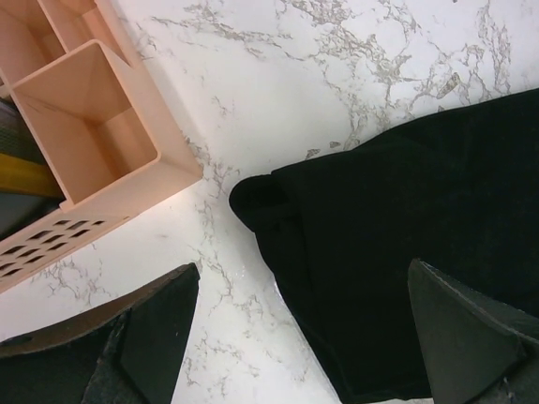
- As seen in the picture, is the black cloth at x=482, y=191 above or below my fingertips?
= above
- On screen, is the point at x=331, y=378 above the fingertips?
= no
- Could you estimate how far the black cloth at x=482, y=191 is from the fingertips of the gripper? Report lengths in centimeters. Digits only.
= 18.2
